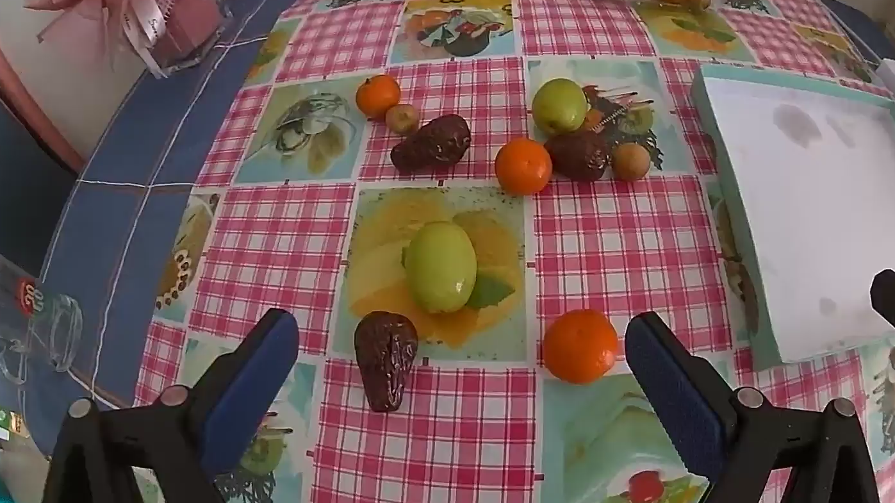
- From the camera's perspective, is 'to the left of the small orange at 378,96' a wrong description of where the round green fruit at 559,106 is?
a: no
b: yes
- b
- If the dark avocado and the round green fruit at 559,106 swapped places, which way would the round green fruit at 559,106 have to move across the image, left or right?
a: left
b: right
- a
- Taking image rows numbered from the bottom, is the row of the dark avocado minus the row of the oval green fruit at 441,268 positive or negative?
a: negative
b: positive
- a
